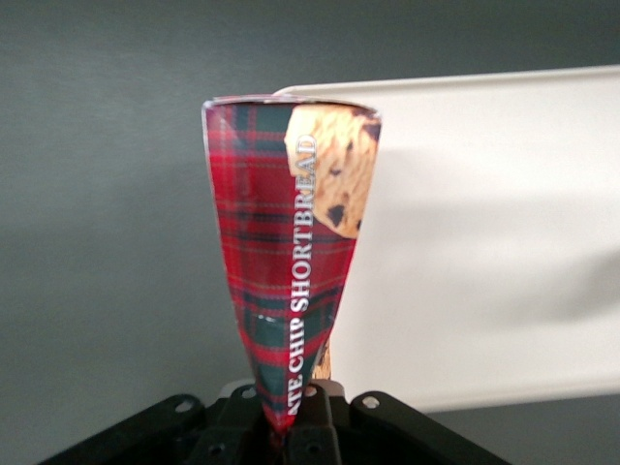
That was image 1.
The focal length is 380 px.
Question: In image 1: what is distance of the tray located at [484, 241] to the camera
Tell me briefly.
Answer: Around 30.7 centimetres.

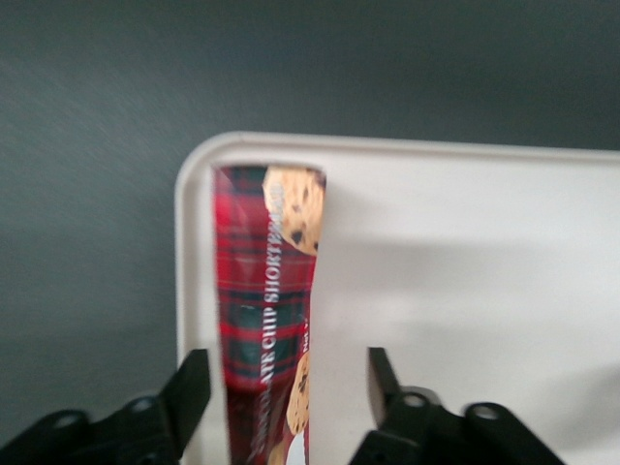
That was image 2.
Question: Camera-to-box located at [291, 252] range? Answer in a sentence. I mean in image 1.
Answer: I'd say 9.3 centimetres.

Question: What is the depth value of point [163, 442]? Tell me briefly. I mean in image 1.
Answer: 9.8 centimetres or so.

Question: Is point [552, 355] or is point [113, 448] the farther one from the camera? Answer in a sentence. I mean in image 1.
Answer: That would be point [552, 355].

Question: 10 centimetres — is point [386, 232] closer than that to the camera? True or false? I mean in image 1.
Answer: false

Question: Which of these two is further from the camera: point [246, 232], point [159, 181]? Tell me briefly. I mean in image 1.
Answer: Probably point [159, 181].

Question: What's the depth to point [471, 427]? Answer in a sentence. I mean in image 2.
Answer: It's 9.8 centimetres away.

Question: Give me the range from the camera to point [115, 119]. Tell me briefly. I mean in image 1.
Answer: Maybe 27.0 centimetres.

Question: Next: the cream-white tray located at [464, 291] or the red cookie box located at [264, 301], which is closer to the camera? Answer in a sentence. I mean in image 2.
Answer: That would be the red cookie box.

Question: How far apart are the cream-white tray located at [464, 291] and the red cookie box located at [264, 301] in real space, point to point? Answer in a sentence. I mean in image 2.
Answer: That's roughly 16.0 centimetres.

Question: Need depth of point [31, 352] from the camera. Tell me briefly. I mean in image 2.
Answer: Roughly 20.8 centimetres.

